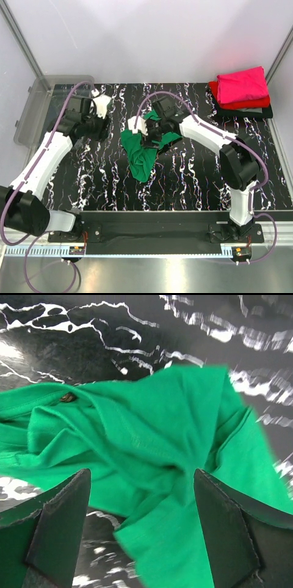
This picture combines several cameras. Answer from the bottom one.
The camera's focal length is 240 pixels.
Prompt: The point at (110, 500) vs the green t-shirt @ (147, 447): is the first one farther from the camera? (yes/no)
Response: yes

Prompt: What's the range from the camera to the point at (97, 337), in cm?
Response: 23.9 cm

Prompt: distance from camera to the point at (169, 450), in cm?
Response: 18.7 cm

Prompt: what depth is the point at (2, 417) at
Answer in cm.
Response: 21.2 cm

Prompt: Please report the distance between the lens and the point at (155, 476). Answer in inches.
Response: 7.9 in

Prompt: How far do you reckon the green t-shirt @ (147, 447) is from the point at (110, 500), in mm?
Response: 90 mm

